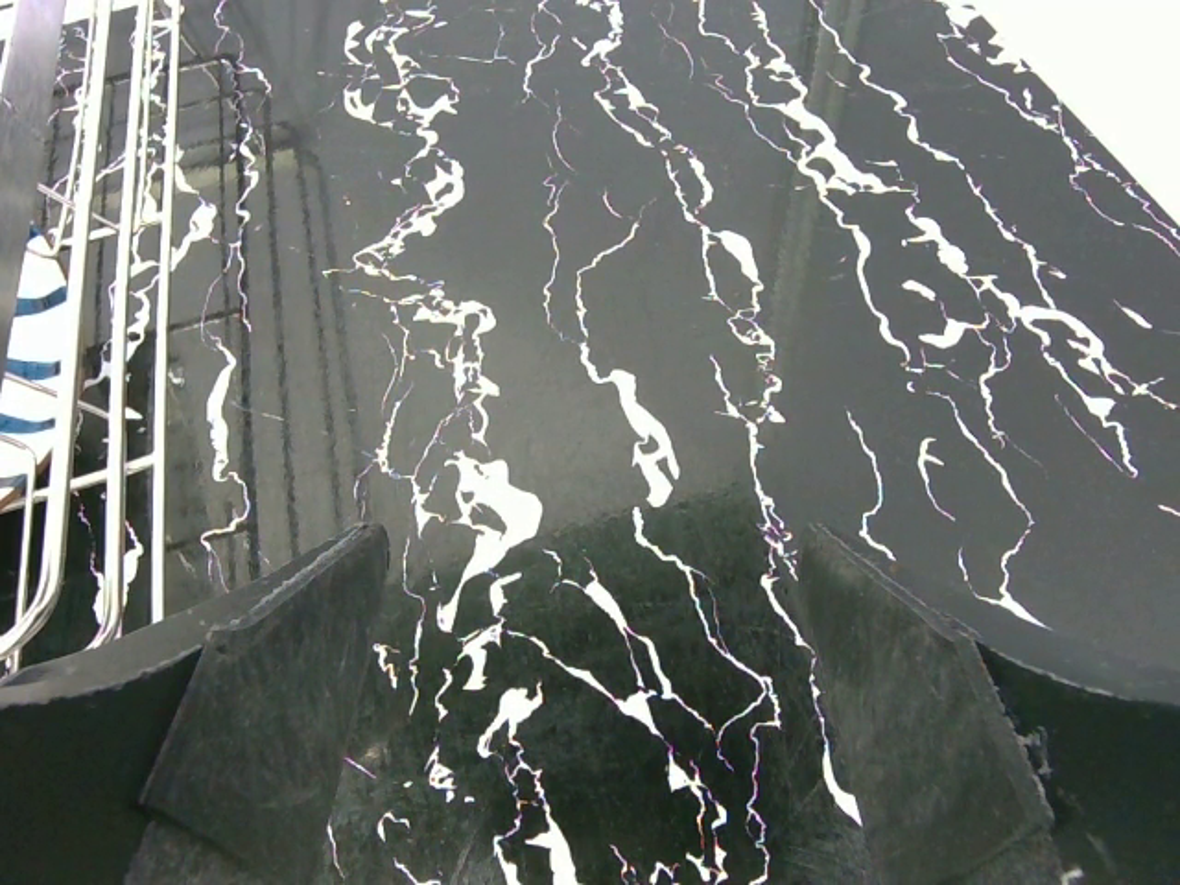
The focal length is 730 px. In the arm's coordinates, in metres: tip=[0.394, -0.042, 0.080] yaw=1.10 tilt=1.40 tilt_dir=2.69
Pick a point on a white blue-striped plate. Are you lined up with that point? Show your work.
White blue-striped plate: at (26, 369)
Where the gripper would land, going straight down: (616, 636)
Offset right in the picture ≈ -0.196 m
Offset up in the picture ≈ 0.089 m
Picture right, in the arm's axes = (cos(yaw), sin(yaw)) = (cos(1.10), sin(1.10)) = (0.454, 0.891)
Picture up, in the arm's axes = (-sin(yaw), cos(yaw)) = (-0.891, 0.454)
Move = offset right · picture right + offset up · picture up = -0.196 · (0.454, 0.891) + 0.089 · (-0.891, 0.454) = (-0.168, -0.134) m
Goal = tip + move = (0.394, -0.042) + (-0.168, -0.134) = (0.226, -0.176) m
Distance to move = √((-0.168)² + (-0.134)²) = 0.215 m
Lined up (within 0.02 m)? 0.215 ≥ 0.02, so no
